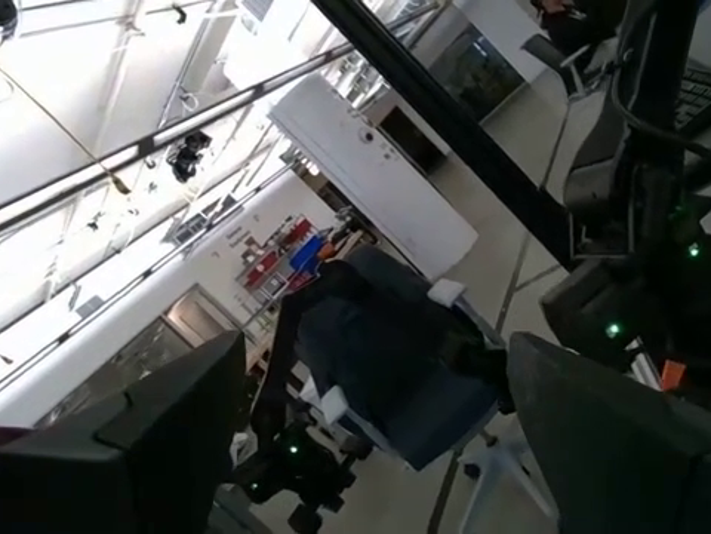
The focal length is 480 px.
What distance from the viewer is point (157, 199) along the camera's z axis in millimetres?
5180

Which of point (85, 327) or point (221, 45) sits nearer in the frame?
point (221, 45)

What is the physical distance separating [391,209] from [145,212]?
2.699 m

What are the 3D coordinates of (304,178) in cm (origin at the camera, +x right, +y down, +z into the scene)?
(-58.5, -99.8, 543.6)

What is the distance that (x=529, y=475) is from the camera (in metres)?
1.845

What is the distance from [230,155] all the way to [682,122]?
196.25 inches

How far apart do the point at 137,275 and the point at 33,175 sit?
6.210ft

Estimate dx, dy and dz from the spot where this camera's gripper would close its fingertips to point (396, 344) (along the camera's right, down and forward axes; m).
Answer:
(0.155, 0.292, 1.826)

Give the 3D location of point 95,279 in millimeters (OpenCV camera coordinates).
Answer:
(-2789, 135, 5002)

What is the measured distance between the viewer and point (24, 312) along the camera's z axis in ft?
15.258

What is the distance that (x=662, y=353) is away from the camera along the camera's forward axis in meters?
0.402

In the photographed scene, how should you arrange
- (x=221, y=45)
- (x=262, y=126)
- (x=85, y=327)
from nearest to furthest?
(x=221, y=45) → (x=85, y=327) → (x=262, y=126)

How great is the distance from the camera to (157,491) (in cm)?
6.5

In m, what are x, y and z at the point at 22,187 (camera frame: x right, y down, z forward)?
(-2.439, -0.582, 3.384)

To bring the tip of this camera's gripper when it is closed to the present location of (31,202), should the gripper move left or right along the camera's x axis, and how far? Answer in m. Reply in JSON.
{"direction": "left", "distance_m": 1.532}

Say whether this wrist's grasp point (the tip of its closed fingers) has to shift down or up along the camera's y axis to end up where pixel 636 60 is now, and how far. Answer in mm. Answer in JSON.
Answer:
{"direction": "up", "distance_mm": 175}

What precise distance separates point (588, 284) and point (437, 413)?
56.73 inches

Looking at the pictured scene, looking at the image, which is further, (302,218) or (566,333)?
(302,218)

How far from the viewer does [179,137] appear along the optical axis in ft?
10.474

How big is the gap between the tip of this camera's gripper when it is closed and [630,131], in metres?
0.336

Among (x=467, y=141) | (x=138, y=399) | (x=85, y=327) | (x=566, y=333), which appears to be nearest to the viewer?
(x=138, y=399)

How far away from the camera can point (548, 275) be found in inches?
126.48

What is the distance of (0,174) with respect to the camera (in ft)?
10.118

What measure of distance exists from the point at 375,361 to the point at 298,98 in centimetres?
326.4

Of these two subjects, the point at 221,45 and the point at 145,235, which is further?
the point at 145,235

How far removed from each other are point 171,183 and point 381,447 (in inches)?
167.95

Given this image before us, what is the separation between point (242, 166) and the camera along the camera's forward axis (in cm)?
542.0
